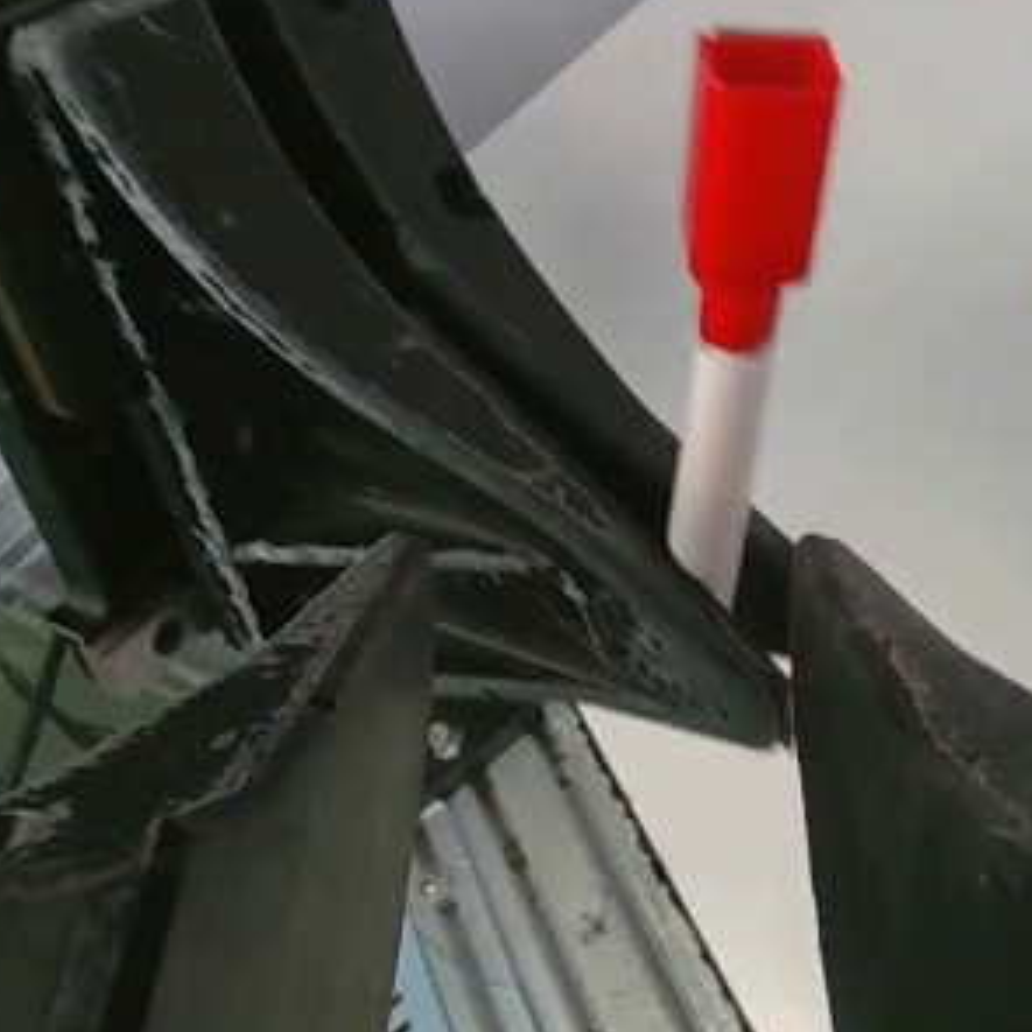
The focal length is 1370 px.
Input: How long is the red pen cap @ (767, 85) at its longest point? A rough figure will do. Reply in plain English.
Output: Judging from the image, the red pen cap @ (767, 85) is about 3 cm long.
